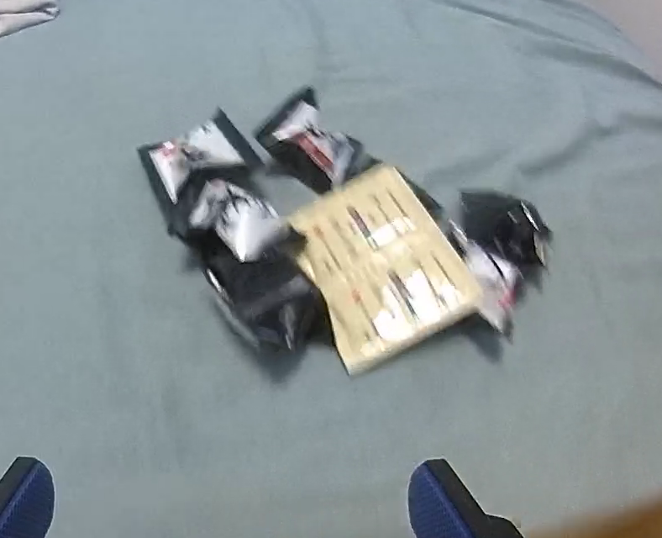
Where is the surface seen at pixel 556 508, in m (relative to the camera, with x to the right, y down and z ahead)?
(0.121, 0.116, 0.229)

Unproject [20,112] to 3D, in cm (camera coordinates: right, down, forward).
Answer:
(-21.1, -11.7, 30.6)

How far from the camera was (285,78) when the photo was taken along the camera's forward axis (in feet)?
1.206

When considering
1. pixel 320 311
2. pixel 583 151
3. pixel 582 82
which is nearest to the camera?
pixel 320 311

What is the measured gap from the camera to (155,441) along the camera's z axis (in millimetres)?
207

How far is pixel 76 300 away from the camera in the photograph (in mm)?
236

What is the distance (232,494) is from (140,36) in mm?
357

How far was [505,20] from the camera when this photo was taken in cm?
51.6

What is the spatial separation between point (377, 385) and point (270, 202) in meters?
0.121

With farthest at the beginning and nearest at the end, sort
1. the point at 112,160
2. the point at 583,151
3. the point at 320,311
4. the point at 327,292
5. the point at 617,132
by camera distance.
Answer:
1. the point at 617,132
2. the point at 583,151
3. the point at 112,160
4. the point at 327,292
5. the point at 320,311

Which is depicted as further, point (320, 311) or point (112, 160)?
point (112, 160)

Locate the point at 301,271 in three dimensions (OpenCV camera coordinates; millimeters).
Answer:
(-14, 1, 245)

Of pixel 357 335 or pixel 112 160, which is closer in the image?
pixel 357 335

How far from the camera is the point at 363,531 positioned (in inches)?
8.06

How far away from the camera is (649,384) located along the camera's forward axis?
0.936 ft

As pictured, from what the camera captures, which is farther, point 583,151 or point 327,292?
point 583,151

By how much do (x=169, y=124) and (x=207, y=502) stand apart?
0.235m

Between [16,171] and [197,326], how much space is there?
161 millimetres

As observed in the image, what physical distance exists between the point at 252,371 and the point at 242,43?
0.916 feet

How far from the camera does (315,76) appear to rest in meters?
0.376

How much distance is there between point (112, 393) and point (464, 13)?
505 millimetres

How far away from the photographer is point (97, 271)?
0.248m

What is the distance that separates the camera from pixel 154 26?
0.389 metres
